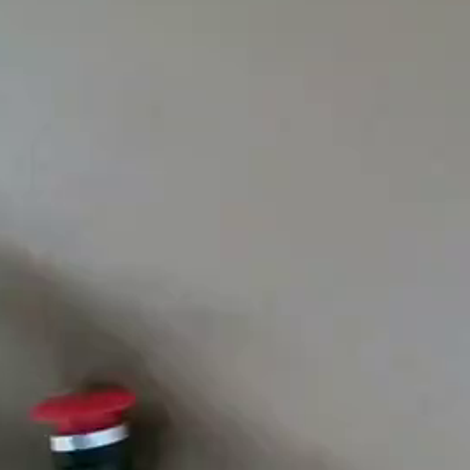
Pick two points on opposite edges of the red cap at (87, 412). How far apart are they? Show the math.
Actual size ≈ 3.5 cm
Edge pixels: (34, 420), (132, 406)
Apparent size = √((132 − 34)² + (420 − 406)²) = 99 px
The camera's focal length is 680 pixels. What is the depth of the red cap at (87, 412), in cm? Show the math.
Distance from the camera = focal length × actual size ÷ apparent size = 680 × 3.5 ÷ 99 = 24.0 cm
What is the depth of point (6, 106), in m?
0.28
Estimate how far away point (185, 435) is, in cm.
27.1
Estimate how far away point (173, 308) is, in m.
0.27
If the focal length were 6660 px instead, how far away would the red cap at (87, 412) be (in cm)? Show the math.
Distance from the camera = focal length × actual size ÷ apparent size = 6660 × 3.5 ÷ 99 = 235.5 cm
